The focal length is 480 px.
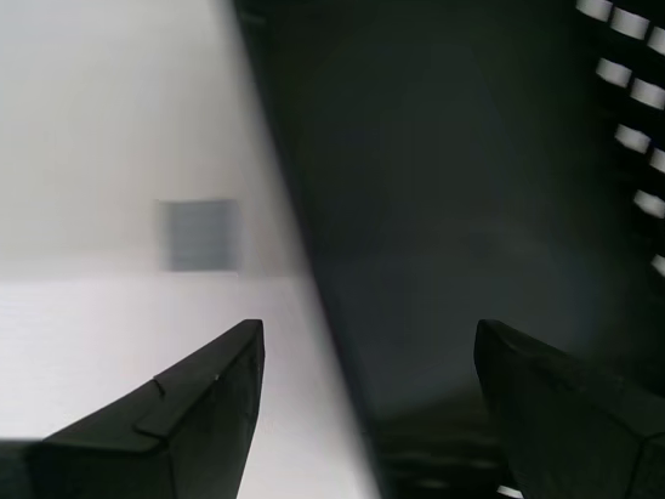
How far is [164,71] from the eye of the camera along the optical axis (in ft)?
0.535

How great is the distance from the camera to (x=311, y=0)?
17.1 cm

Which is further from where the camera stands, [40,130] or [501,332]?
[40,130]

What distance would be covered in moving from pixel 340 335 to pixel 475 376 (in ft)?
0.169

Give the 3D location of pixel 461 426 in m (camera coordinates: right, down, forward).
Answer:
(0.046, 0.063, 0.169)

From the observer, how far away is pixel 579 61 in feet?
0.607

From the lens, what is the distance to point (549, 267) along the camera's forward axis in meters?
0.178

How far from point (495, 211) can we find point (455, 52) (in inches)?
2.39

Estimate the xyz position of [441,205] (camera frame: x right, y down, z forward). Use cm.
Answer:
(3.9, -1.6, 17.3)

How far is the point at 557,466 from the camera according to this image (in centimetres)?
7.4

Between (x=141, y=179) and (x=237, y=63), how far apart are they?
52mm

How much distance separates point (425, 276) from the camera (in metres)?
0.171

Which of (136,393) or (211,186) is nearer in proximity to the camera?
(136,393)

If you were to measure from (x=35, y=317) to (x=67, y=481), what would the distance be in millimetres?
136

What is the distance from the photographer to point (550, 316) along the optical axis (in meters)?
0.177

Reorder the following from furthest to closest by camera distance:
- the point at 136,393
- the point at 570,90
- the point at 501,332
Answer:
the point at 570,90
the point at 501,332
the point at 136,393

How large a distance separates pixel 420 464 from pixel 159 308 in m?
0.105

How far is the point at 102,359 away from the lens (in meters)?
0.153

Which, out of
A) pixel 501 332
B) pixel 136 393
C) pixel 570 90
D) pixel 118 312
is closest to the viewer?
pixel 136 393

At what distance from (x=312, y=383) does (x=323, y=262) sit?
0.041 meters

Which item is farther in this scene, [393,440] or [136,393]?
[393,440]

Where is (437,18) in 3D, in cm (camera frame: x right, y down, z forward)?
(3.9, -8.5, 17.8)

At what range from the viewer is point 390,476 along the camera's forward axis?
16.3 cm
